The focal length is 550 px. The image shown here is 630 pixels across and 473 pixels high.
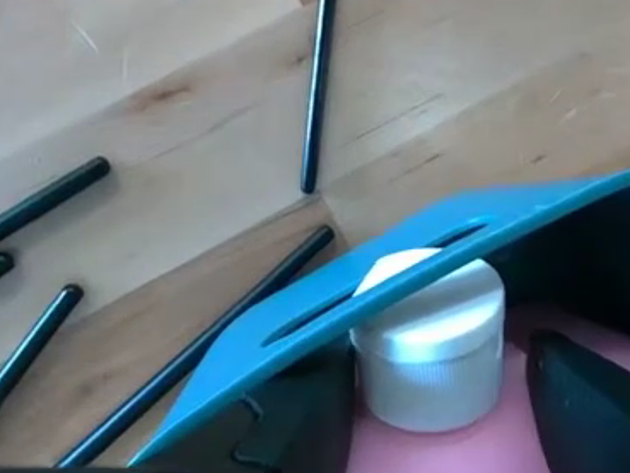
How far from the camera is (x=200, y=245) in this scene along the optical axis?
15.7 centimetres

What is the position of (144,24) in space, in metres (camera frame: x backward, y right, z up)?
(-0.145, -0.041, 0.052)

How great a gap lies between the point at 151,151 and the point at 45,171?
0.086 feet

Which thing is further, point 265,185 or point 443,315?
point 265,185

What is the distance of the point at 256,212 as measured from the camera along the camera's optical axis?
0.16 meters

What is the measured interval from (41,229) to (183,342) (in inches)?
1.84

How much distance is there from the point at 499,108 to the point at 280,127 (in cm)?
6.4

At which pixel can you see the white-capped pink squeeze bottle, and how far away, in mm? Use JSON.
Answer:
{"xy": [427, 463], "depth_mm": 92}

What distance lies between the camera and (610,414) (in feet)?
0.21

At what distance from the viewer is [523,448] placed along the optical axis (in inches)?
3.60

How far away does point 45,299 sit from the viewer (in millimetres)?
156

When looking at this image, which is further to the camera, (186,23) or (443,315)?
(186,23)

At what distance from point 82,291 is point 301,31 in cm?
9.0

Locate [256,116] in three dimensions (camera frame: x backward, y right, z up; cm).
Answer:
(-15.2, -1.5, 3.2)

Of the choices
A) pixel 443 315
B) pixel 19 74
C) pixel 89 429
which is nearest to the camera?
pixel 443 315

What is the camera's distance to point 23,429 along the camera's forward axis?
0.16 meters

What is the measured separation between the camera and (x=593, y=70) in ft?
0.52

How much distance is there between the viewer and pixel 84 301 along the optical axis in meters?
0.16
